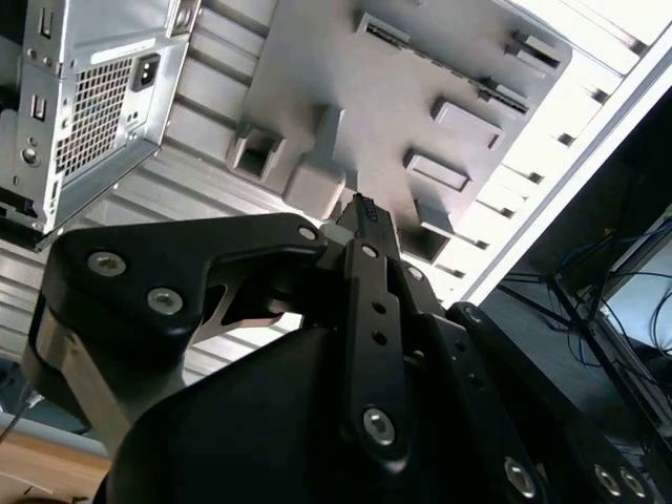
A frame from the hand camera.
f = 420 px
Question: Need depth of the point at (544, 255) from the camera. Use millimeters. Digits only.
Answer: 1328

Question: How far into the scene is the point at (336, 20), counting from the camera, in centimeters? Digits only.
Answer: 30.7

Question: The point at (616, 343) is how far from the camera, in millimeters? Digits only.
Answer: 1183

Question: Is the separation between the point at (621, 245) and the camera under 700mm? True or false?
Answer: false

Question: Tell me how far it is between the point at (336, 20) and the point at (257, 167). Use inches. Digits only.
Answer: 5.0

